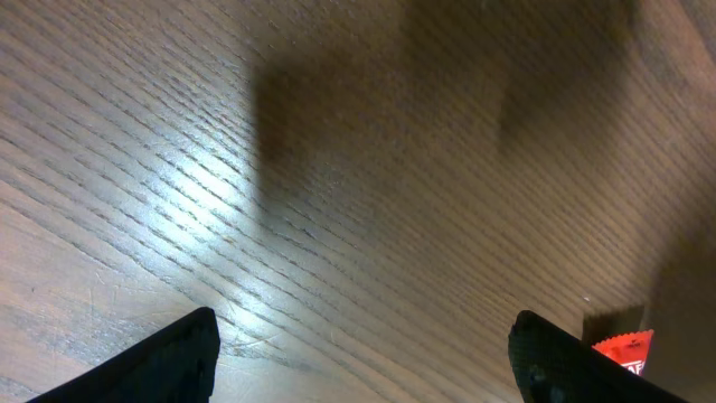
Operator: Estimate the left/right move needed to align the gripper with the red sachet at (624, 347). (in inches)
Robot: Right: 5.3 in
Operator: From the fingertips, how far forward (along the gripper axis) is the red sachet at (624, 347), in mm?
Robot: 62 mm
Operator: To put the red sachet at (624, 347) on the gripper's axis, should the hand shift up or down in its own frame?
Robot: Down
